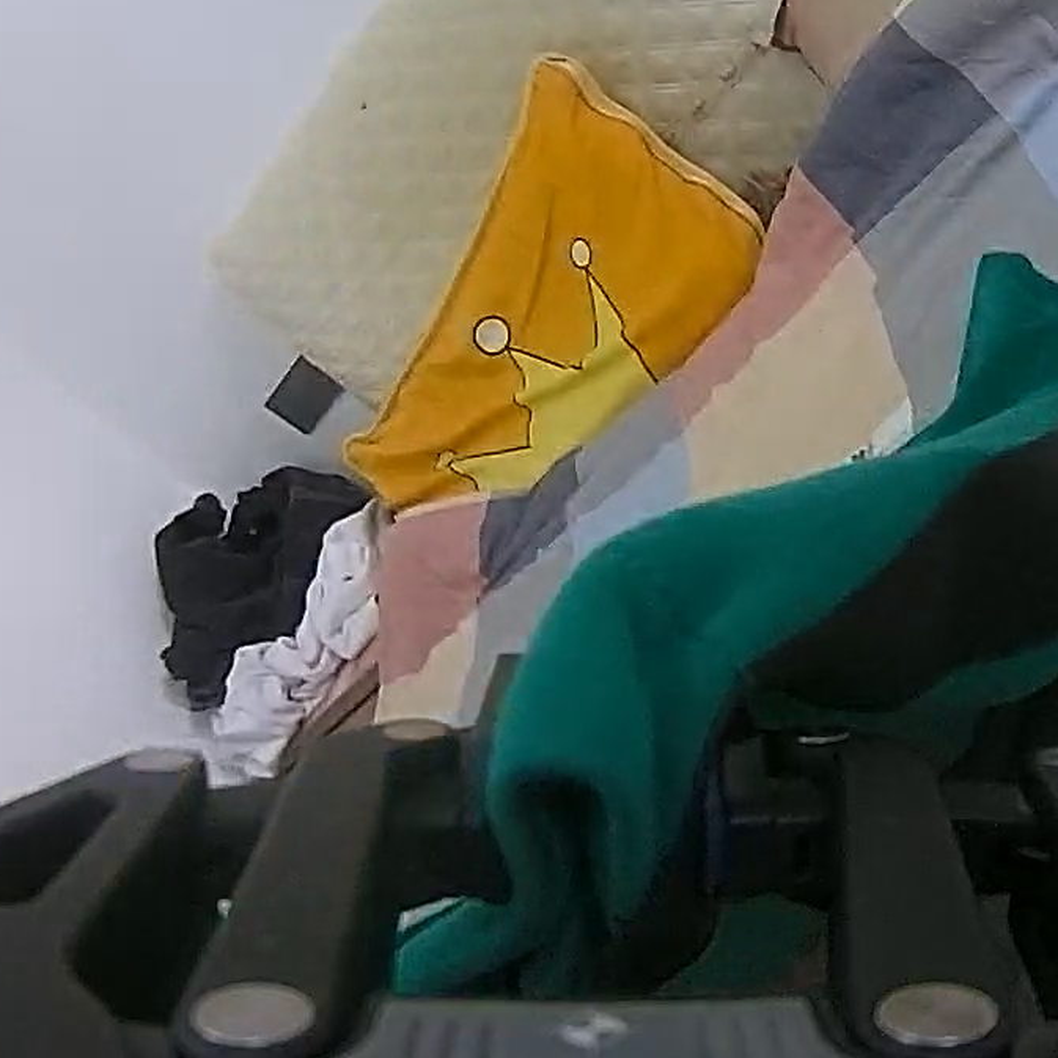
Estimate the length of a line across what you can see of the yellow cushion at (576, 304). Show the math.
Physical span ≈ 46.2 cm
Opposite edges: (483, 494), (660, 136)
Span in the image = √((660 - 483)² + (494 - 136)²) = 399 px
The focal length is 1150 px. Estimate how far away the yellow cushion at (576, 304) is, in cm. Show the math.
Depth = focal length · physical span / span in the image = 1150 · 46.2 / 399 = 133.2 cm
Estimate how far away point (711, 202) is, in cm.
123.7
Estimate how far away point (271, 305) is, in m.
1.60
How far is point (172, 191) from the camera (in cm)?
159.9
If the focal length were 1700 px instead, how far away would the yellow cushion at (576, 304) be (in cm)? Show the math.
Depth = focal length · physical span / span in the image = 1700 · 46.2 / 399 = 196.8 cm
